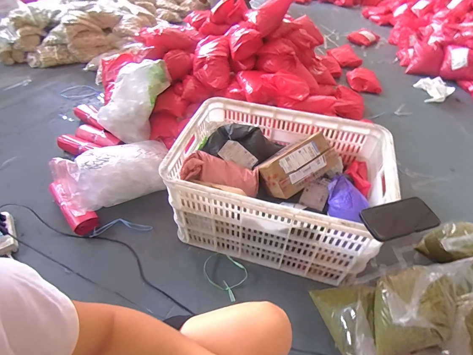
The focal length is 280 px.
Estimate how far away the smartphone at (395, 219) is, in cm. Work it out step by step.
Opposite edges: (366, 228), (431, 209)
True span across the line of sight ≈ 15.0 cm
Apparent span = sqrt((431 - 366)^2 + (228 - 209)^2) = 68 px
Depth = focal length * true span / apparent span = 280 * 15.0 / 68 = 61.8 cm
